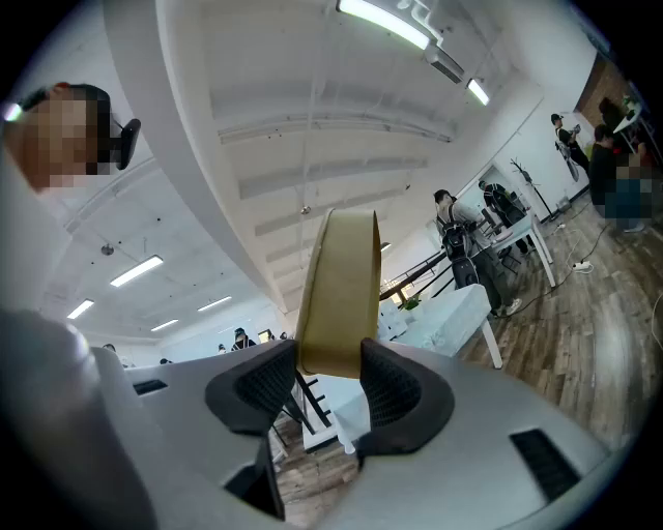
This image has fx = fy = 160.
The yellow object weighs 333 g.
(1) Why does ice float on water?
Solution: Ice floats because it is less dense than liquid water.
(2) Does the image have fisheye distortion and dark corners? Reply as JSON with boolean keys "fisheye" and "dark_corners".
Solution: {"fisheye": true, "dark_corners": true}
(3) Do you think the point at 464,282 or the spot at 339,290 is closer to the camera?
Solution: the spot at 339,290
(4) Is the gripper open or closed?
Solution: Partly open, around a yellow object
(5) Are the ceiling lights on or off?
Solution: The ceiling lights are on.
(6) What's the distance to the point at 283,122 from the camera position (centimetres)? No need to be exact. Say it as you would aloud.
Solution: one hundred sixty-one centimetres
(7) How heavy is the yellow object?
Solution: 333 g
